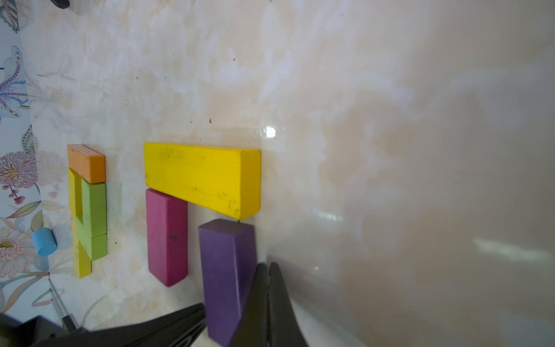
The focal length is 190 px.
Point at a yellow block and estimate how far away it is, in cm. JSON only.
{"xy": [211, 176], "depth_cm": 9.7}
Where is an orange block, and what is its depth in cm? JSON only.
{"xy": [87, 164], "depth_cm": 21.2}
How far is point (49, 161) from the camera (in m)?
0.400
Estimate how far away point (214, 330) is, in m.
0.103
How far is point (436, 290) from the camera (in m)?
0.065
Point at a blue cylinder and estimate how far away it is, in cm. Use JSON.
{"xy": [43, 236], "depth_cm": 42.7}
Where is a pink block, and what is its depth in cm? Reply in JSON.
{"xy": [166, 208], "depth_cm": 12.5}
